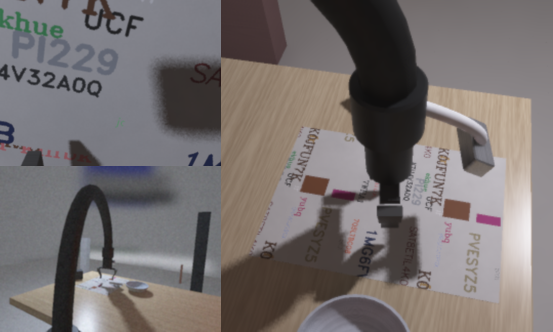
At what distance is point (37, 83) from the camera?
0.388ft

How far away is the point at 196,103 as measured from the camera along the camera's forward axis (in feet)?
0.41

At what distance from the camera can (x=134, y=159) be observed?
0.14 meters

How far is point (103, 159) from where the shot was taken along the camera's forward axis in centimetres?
14.1

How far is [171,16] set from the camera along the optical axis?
0.340ft

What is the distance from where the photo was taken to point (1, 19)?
104 millimetres

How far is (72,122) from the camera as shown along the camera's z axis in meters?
0.13

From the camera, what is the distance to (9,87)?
119mm

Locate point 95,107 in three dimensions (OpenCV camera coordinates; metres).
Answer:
(-0.007, 0.011, 0.125)

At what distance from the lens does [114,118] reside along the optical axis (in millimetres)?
128
